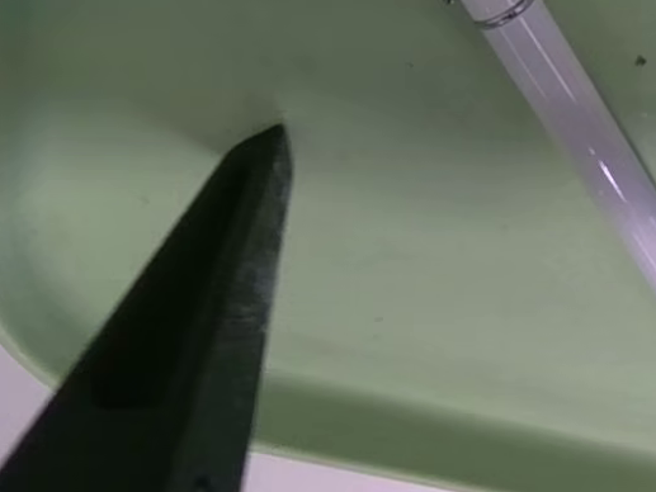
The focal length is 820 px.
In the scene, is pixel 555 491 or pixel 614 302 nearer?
pixel 614 302

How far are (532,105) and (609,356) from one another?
0.06 m

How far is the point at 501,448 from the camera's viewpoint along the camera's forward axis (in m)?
0.16

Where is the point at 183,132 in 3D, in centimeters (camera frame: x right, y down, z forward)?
(-2.1, -1.7, 12.5)

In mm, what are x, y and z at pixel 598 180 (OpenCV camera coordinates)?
(40, -9, 116)

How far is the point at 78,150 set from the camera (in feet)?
0.42

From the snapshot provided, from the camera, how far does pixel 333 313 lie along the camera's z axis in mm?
144

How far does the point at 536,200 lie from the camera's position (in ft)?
0.41

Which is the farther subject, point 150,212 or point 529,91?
point 150,212

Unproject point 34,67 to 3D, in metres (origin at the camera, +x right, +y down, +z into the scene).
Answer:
(-0.041, -0.025, 0.121)

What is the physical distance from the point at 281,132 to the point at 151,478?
6.1 cm

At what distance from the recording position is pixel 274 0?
110 millimetres

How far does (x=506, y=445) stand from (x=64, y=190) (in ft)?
0.31

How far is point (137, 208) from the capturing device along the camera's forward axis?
134 millimetres

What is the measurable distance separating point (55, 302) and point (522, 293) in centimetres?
7.9

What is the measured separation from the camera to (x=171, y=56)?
0.12 meters

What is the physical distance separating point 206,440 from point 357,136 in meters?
0.06

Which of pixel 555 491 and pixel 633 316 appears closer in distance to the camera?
pixel 633 316

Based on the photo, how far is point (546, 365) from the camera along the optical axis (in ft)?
0.48

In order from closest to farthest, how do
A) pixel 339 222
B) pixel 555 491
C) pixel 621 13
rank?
pixel 621 13 → pixel 339 222 → pixel 555 491

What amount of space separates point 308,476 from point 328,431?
0.02 meters

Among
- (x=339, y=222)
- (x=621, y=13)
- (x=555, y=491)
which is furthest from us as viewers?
(x=555, y=491)

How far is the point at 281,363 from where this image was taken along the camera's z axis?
0.502 feet
